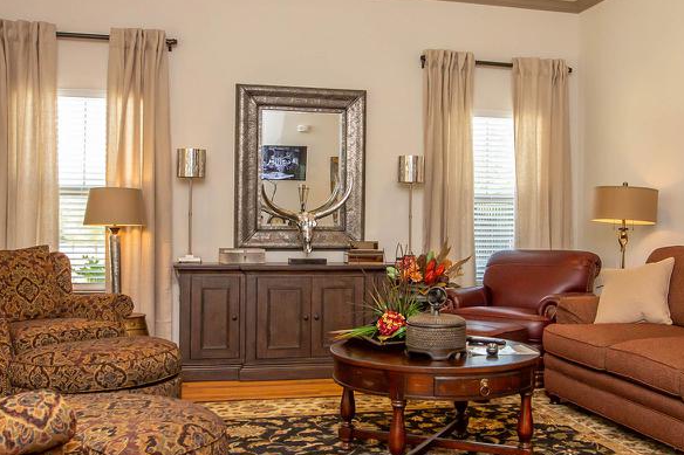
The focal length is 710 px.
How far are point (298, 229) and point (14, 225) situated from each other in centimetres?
218

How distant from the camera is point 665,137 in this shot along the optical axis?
5638 millimetres

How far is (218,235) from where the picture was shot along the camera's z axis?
5609 mm

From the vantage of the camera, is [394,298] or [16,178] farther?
[16,178]

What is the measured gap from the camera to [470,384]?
10.0 feet

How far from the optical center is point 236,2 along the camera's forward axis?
18.7ft

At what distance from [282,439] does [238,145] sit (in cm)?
270

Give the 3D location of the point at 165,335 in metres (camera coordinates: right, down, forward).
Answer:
(-1.36, 0.83, 5.28)

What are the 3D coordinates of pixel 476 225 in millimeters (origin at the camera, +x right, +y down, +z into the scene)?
(1144, -6, 6341)

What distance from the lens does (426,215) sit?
19.8ft

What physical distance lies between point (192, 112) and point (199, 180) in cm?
54

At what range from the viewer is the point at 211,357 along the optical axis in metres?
5.12

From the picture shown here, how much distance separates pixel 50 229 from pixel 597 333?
12.4ft

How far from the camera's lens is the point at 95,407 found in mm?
2446

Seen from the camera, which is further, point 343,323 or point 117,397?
point 343,323

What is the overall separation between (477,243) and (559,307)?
1562 mm

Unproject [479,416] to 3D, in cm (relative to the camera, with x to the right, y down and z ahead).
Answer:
(78, 110, 412)

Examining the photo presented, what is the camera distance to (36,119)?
16.7ft

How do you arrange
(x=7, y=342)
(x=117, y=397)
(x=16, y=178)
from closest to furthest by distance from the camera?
1. (x=117, y=397)
2. (x=7, y=342)
3. (x=16, y=178)

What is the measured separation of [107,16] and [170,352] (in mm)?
2938

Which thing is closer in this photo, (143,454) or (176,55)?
(143,454)

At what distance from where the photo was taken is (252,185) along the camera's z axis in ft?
18.5

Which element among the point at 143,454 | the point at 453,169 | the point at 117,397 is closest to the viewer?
the point at 143,454
